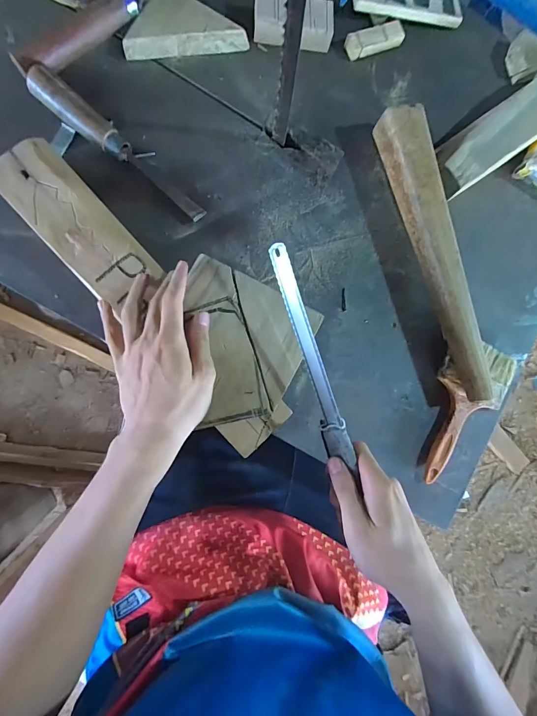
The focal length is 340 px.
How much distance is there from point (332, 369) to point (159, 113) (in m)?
0.371

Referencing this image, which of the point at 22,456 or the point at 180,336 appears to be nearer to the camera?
the point at 180,336

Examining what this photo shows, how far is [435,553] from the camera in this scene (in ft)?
3.970

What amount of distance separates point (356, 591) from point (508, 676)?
4.524 ft

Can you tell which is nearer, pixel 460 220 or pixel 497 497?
pixel 460 220

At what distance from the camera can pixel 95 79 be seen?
1.300 ft

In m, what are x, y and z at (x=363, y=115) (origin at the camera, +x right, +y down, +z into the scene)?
(0.122, -0.310, 0.440)

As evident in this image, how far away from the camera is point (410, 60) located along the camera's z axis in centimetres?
46.1

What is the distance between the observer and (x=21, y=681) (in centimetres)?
24.0

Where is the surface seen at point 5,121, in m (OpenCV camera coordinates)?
(-0.302, -0.271, 0.394)

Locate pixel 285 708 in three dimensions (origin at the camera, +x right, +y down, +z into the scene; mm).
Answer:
(12, 251, 246)

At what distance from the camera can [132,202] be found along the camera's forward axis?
394 millimetres

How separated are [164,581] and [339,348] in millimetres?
318

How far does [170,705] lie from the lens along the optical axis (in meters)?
0.253

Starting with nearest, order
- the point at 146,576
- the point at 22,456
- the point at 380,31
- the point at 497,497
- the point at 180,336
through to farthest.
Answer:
the point at 180,336 → the point at 146,576 → the point at 380,31 → the point at 22,456 → the point at 497,497

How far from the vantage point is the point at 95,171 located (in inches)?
15.01

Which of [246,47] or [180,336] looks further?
[246,47]

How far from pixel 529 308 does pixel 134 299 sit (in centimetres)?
49.5

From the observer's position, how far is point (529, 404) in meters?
1.332

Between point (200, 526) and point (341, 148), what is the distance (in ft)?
1.613

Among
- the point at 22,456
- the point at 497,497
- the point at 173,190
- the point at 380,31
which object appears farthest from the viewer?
the point at 497,497

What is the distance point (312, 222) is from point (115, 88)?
0.277 meters

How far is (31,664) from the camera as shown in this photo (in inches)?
9.64
